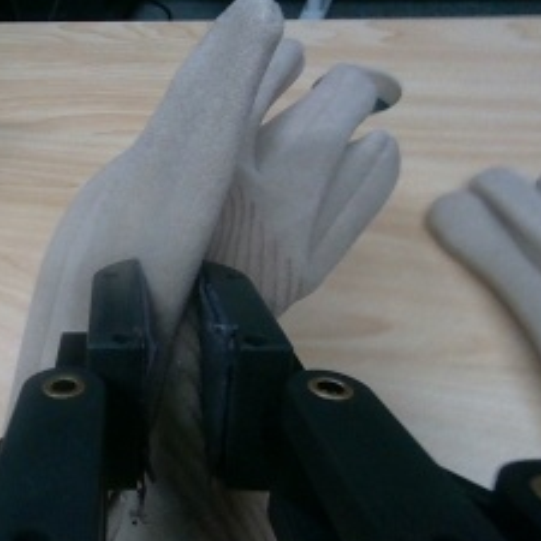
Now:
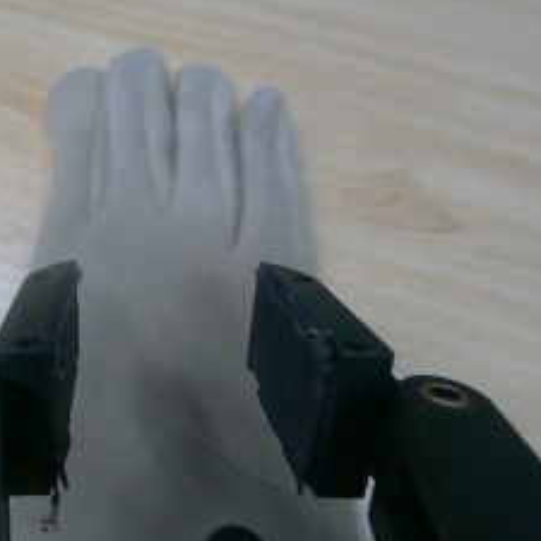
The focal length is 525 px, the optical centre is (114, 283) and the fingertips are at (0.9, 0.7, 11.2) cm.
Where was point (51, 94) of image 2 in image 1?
[429, 219]
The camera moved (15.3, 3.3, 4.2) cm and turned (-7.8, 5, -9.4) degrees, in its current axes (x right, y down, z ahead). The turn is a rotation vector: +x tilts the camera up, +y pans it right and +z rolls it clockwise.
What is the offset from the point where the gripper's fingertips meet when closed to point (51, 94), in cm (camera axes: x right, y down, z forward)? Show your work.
Match in image 1: (429, 219)
Lens distortion: small
Without the rotation = (429, 219) rotated by (7.8, -5, 9.4) degrees = (387, 198)
Disparity in x = 387 - 51 = 336 px
Pixels from centre = 387 - 114 = 273 px
Depth = (focal length × move right - pixels from centre × move ahead) / disparity = (525 × 15.3 - 273 × 4.2) / 336 = (8032.5 - 1146.6) / 336 = 6885.9 / 336 = 20.5 cm
Right of the camera = (x - centre x) × depth / focal length = (51 - 114) × 20.5 / 525 = -2.5 cm
Down from the camera = (y - centre y) × depth / focal length = (94 - 283) × 20.5 / 525 = -7.4 cm
Offset = (right, down, depth) - fingertips = (-2.5, -7.4, 20.5) - (0.9, 0.7, 11.2) = (-3.4, -8.1, 9.3) cm
Between the fingers? no
